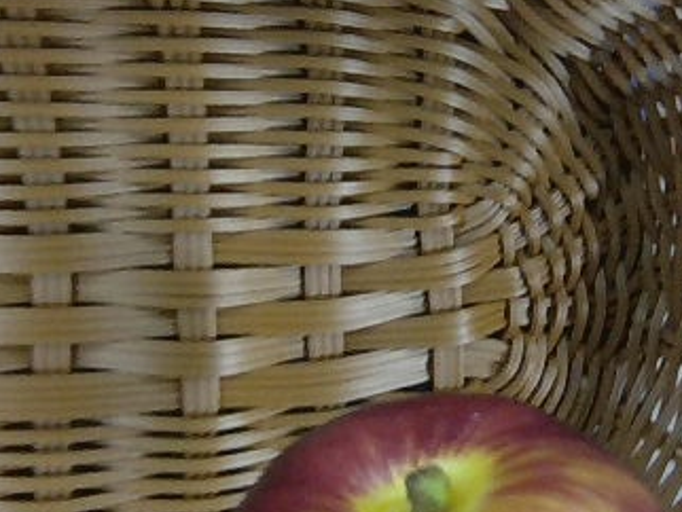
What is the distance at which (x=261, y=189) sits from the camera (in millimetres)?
230

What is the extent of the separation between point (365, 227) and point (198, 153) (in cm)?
4.5

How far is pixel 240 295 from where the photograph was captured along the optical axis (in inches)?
9.18

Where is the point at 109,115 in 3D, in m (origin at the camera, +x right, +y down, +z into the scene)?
(-0.051, -0.031, 0.218)

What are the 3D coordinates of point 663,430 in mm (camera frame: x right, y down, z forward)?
(86, 46, 261)

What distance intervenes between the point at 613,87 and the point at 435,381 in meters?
0.088

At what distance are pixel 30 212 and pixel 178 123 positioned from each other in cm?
3.8

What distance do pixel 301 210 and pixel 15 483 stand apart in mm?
91

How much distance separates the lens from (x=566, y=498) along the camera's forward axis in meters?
0.142

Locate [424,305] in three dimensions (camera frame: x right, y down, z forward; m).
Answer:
(0.021, 0.013, 0.250)

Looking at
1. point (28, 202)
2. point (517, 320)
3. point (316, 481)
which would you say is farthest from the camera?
point (517, 320)

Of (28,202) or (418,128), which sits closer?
(28,202)

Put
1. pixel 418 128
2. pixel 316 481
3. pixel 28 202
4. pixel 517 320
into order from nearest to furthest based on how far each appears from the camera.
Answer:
pixel 316 481, pixel 28 202, pixel 418 128, pixel 517 320

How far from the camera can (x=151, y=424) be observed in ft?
0.770

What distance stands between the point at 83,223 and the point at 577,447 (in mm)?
124

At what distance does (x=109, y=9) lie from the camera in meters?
0.214

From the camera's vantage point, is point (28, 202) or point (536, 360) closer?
point (28, 202)

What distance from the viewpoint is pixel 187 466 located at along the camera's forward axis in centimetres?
23.9

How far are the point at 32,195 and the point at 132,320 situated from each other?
0.036 m

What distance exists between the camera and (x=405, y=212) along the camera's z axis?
0.244m

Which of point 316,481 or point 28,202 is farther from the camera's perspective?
point 28,202

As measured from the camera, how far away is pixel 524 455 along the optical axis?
0.149 metres

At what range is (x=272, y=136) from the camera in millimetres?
228
